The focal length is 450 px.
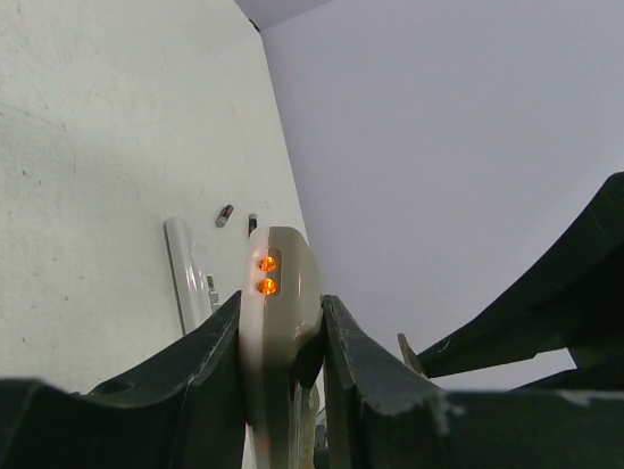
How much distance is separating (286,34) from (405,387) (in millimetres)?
969

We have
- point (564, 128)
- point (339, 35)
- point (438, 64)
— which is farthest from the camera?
point (339, 35)

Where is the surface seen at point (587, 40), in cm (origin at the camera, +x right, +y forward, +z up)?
(46.7, 77.2, 32.8)

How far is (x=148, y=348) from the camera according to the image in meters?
0.331

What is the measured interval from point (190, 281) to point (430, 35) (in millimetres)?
703

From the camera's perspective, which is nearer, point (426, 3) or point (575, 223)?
point (575, 223)

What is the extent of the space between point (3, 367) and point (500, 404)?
0.261m

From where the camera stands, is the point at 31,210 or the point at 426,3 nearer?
the point at 31,210

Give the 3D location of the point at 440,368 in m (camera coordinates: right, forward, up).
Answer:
(0.058, 0.199, -0.060)

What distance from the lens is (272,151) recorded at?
772mm

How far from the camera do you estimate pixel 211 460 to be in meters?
0.081

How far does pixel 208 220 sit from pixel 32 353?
10.22 inches

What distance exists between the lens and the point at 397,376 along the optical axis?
0.080 meters

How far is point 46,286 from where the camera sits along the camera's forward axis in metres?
0.259

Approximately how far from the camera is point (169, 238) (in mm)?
390

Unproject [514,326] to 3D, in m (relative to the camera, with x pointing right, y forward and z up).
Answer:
(0.082, 0.180, -0.037)

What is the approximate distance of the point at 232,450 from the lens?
10.2cm

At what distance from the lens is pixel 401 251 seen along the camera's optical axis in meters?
0.825

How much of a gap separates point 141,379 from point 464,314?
775mm

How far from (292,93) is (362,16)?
20.0 cm

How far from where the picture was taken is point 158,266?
0.372 meters

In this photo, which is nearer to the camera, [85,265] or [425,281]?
[85,265]

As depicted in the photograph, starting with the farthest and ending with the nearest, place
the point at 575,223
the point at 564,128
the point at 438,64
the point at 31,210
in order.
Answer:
the point at 438,64
the point at 564,128
the point at 31,210
the point at 575,223
